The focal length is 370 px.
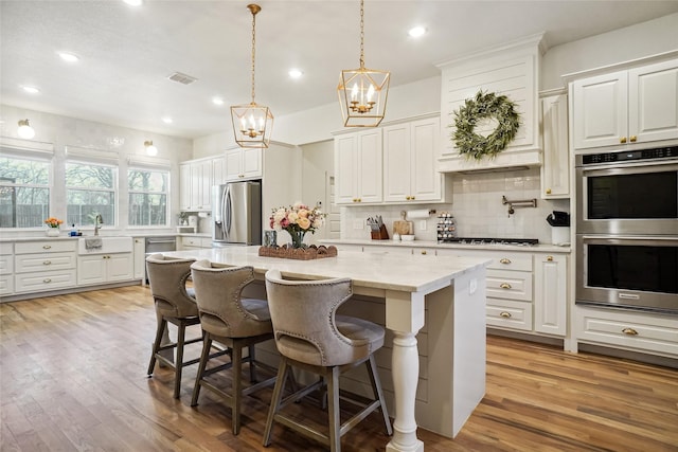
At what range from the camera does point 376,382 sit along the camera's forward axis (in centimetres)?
194

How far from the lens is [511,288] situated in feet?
11.5

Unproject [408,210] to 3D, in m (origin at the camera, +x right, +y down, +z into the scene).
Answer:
(0.91, -0.21, 4.80)

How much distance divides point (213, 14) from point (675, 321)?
4.47 metres

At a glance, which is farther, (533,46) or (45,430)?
(533,46)

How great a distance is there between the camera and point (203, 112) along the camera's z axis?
19.6 ft

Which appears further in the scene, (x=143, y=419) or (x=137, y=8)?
(x=137, y=8)

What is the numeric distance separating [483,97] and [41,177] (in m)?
6.67

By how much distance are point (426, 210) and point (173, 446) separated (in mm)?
3587

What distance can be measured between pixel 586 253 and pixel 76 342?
15.5 ft

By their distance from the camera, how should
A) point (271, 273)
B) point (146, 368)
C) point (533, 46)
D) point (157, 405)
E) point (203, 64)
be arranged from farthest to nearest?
1. point (203, 64)
2. point (533, 46)
3. point (146, 368)
4. point (157, 405)
5. point (271, 273)

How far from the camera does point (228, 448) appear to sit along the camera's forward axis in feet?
6.15

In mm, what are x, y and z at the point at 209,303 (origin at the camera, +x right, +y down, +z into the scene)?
(-741, 441, 2094)

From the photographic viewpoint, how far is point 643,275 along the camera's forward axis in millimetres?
2904

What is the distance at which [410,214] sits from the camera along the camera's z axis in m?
4.68

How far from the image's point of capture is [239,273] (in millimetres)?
2029

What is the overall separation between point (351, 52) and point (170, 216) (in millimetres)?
5432

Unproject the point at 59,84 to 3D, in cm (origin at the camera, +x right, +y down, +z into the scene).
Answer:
(-358, -182, 471)

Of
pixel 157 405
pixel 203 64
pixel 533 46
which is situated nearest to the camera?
pixel 157 405

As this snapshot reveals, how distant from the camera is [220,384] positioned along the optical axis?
262 centimetres

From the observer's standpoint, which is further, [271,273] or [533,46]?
[533,46]

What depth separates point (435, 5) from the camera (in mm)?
3016

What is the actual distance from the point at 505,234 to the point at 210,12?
3643 mm
